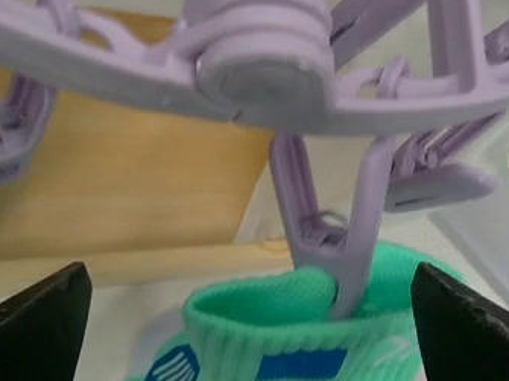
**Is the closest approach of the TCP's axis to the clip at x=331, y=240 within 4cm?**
Yes

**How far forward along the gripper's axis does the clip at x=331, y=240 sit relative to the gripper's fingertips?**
It's 1.4cm.

